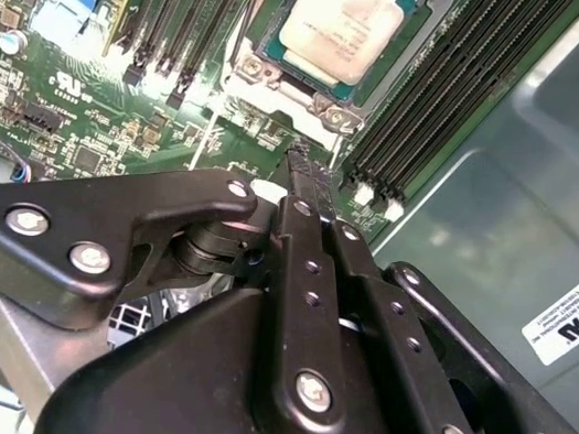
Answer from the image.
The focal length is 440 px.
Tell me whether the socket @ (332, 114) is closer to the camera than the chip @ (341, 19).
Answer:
no
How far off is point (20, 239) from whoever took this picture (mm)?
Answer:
Roughly 64 millimeters from the viewpoint.
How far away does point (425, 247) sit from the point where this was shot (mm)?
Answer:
About 227 millimeters.
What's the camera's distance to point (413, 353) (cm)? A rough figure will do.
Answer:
I'd estimate 8 centimeters.
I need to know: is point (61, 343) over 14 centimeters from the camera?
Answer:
no
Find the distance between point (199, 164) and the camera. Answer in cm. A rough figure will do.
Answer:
23 centimeters from the camera.
